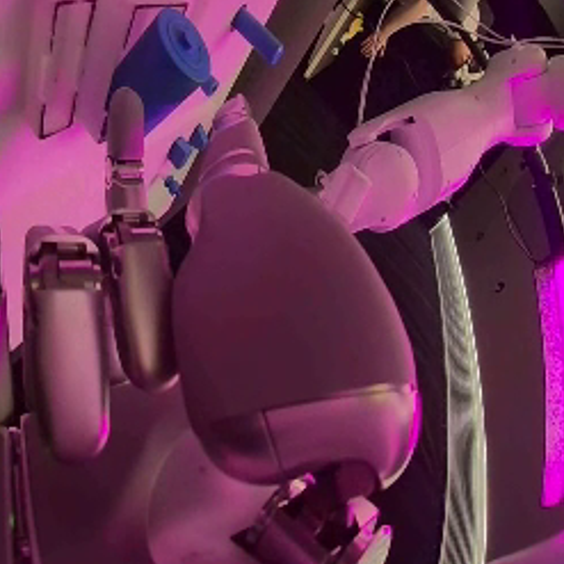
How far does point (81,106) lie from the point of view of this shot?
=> about 10.4 centimetres
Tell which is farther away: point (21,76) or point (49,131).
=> point (49,131)
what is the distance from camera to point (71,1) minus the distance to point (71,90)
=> about -3.0 centimetres
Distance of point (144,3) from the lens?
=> about 8.8 centimetres
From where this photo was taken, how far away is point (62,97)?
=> about 9.1 centimetres
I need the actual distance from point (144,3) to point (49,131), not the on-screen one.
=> about 6.1 centimetres
